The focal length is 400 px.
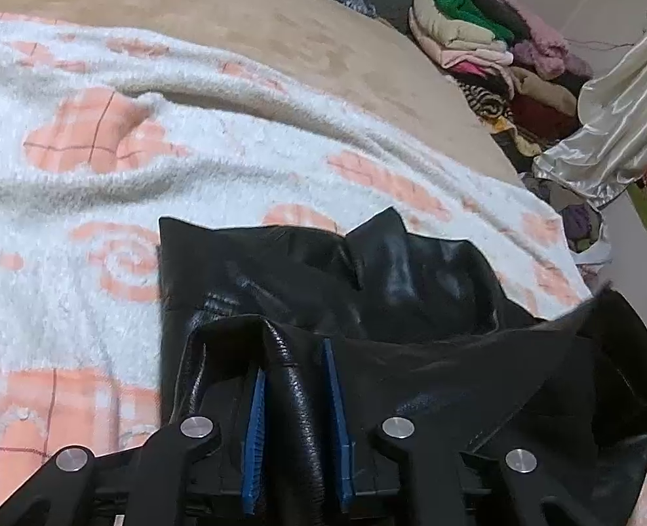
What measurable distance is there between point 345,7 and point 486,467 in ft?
5.26

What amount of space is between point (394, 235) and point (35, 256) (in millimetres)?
263

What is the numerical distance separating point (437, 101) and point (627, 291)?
1376 millimetres

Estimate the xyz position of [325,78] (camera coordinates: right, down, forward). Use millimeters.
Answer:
(7, -302, 613)

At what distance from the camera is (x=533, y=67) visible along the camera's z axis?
4.725 ft

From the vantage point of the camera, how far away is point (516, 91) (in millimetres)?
1480

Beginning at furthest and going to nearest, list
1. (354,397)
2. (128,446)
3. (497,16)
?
(497,16) > (128,446) > (354,397)

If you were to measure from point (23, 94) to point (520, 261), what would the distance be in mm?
620

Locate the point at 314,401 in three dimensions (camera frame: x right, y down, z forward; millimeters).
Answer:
(-2, 33, 94)

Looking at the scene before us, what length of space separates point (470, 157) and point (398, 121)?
0.637 feet

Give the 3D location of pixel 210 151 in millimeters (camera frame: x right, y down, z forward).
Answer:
(-93, -93, 318)

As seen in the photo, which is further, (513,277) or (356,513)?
(513,277)

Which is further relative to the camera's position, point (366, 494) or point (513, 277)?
point (513, 277)

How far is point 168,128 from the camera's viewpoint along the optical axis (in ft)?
1.01

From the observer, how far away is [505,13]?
1354mm

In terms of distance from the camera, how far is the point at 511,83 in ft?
4.76

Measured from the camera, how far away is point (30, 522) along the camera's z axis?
45 mm

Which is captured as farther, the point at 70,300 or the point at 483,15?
the point at 483,15

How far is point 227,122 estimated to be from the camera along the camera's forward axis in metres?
0.36

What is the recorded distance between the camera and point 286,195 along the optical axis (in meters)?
0.34

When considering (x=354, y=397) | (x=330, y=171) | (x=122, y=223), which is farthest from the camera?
(x=330, y=171)

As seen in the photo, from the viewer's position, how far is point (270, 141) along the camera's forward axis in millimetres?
381

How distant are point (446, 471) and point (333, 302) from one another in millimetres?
164
